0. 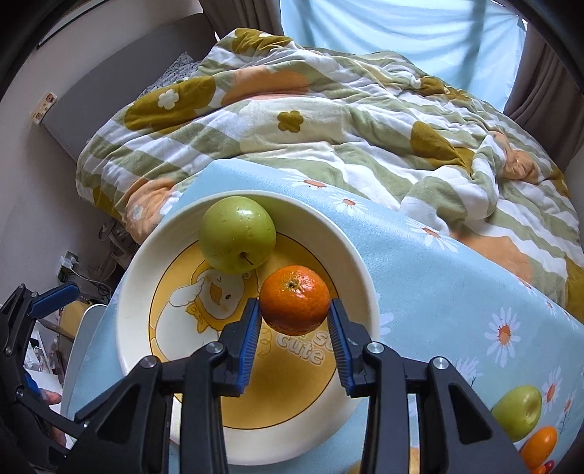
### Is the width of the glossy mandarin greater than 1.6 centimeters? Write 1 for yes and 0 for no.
1

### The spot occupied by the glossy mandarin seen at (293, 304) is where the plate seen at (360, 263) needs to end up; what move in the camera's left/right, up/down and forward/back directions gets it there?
4.1 centimeters to the left; 1.7 centimeters down; 3.1 centimeters back

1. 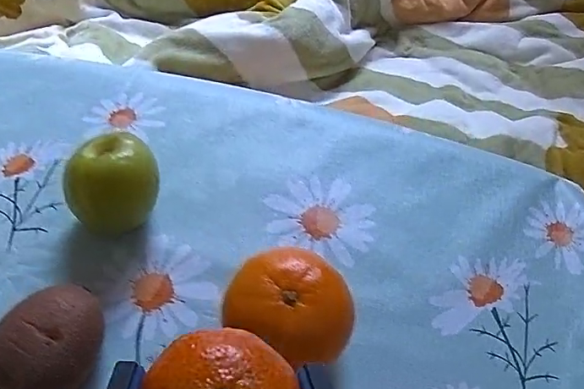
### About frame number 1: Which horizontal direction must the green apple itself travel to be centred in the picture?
right

